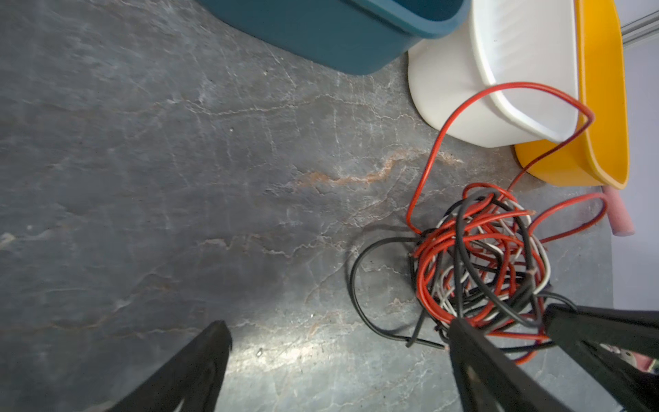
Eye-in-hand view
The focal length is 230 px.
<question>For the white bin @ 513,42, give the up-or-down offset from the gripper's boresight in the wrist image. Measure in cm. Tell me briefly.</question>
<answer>That's 12.1 cm up, gripper frame.</answer>
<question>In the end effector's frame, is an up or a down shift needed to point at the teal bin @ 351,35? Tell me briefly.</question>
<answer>It's up in the gripper's frame.</answer>
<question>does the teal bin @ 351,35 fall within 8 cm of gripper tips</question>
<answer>No.</answer>
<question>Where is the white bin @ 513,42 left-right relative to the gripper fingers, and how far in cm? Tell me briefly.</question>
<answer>19.9 cm right, roughly.</answer>
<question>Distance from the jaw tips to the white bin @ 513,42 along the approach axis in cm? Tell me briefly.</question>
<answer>It's 23.4 cm.</answer>
